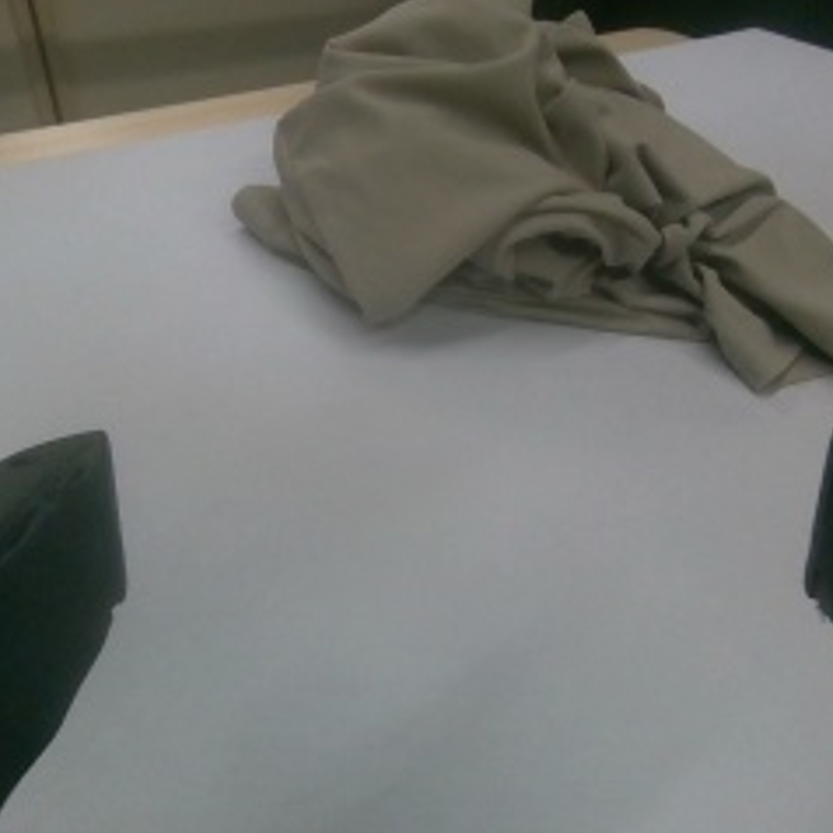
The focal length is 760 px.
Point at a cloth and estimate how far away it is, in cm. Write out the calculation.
Location: (505, 190)
Endpoints: (324, 57), (775, 388)
Apparent size = √((775 - 324)² + (388 - 57)²) = 559 px
Actual size ≈ 20.7 cm
Distance = focal length × actual size / apparent size = 760 × 20.7 / 559 = 28.1 cm
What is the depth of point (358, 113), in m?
0.270
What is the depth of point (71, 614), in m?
0.078
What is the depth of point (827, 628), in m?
0.184
